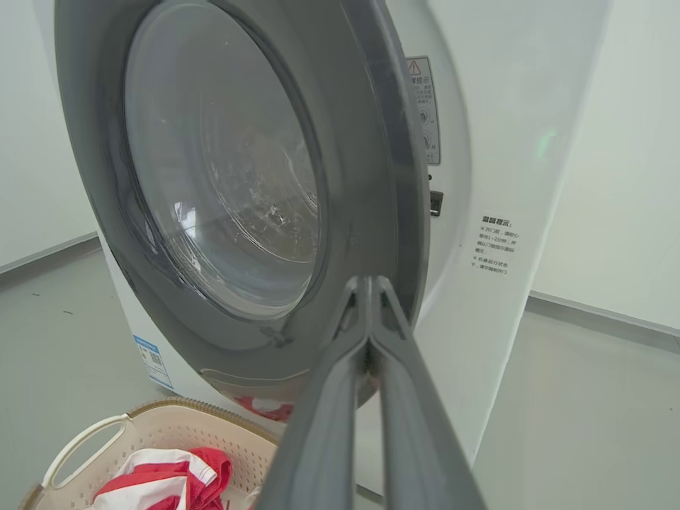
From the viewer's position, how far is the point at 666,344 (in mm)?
791

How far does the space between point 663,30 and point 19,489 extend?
4.256 feet

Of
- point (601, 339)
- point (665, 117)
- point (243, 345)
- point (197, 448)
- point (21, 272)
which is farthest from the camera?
point (21, 272)

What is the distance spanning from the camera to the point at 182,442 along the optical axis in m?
0.473

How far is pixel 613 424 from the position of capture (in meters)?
0.587

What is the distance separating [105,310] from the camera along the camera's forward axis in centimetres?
90.0

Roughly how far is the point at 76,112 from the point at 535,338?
954 millimetres

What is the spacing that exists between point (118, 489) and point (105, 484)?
31mm

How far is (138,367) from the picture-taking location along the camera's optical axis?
0.711 metres

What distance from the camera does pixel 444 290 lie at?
291 millimetres

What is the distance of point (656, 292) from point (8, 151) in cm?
155.5

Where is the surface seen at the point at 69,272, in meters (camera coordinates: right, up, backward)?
(-0.839, -0.055, -1.091)

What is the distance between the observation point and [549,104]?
0.216m

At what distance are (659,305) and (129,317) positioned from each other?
3.544 ft

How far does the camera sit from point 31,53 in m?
0.853

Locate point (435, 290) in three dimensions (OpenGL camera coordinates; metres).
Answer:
(0.083, -0.031, -0.297)

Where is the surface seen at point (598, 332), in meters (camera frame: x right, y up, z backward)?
(0.666, -0.198, -0.839)

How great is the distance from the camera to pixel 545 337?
824 mm

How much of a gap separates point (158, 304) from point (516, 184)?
1.396 ft

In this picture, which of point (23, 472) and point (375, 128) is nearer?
point (375, 128)

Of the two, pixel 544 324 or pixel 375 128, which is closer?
pixel 375 128

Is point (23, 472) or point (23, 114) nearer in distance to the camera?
point (23, 472)

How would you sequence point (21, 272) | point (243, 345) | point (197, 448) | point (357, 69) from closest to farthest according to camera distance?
1. point (357, 69)
2. point (243, 345)
3. point (197, 448)
4. point (21, 272)
